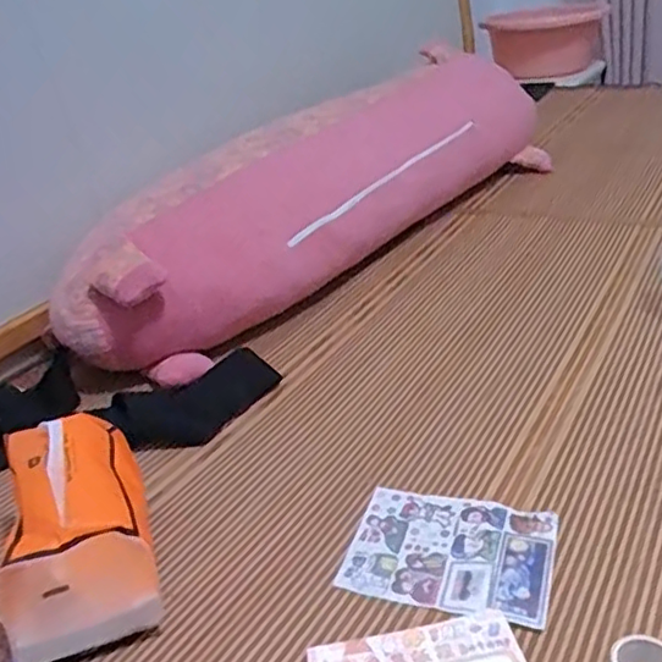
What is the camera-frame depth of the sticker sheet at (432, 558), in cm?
47.7
